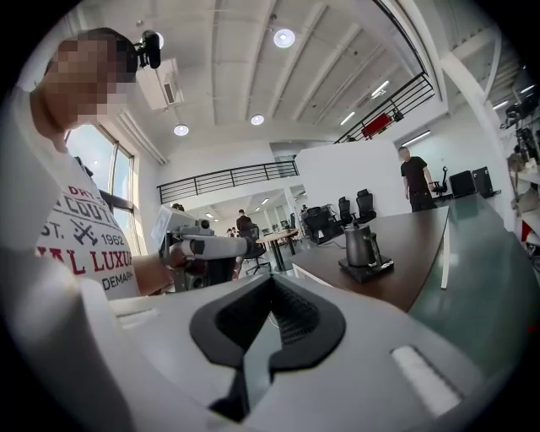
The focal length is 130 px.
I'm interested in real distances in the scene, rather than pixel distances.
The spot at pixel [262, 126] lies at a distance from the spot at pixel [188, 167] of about 3.73 metres.
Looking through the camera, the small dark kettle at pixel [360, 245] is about 0.39 metres away.
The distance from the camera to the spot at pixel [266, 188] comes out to 4.72 metres.
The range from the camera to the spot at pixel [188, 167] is 4.18 metres.
